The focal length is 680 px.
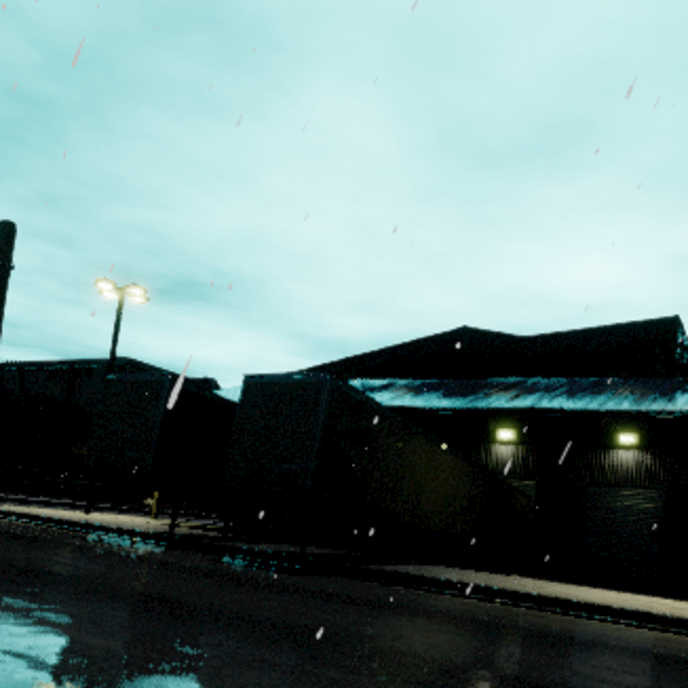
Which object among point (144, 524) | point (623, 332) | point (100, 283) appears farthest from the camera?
point (100, 283)

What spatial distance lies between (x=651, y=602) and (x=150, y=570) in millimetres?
11058

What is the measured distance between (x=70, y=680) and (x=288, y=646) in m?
2.49

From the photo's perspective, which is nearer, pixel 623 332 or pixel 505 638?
pixel 505 638

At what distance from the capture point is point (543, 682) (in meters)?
6.06

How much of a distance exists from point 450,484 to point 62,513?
50.7ft

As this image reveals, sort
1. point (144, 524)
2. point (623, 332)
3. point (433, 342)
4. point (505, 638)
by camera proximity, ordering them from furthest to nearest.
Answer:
point (433, 342) → point (623, 332) → point (144, 524) → point (505, 638)

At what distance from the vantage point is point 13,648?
531 cm

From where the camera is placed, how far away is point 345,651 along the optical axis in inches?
260

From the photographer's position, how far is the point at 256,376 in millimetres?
16789

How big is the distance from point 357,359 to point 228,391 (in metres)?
6.60

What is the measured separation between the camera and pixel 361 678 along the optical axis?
5.49 meters

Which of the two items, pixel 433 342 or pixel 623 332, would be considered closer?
pixel 623 332

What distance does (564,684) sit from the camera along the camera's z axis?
6.07m

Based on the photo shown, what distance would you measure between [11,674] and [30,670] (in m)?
0.17

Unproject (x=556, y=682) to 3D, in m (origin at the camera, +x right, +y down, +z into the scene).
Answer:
(2.11, 3.36, 6.12)

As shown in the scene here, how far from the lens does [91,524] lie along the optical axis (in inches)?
820

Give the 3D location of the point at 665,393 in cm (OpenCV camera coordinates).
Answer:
(1103, 182, 2256)

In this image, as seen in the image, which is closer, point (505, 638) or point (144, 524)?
point (505, 638)

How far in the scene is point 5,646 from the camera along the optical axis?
5352 mm

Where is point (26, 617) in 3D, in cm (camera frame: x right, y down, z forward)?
(-322, 281, 665)

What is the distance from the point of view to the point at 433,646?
7.38 metres

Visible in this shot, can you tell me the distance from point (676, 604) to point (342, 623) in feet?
34.1
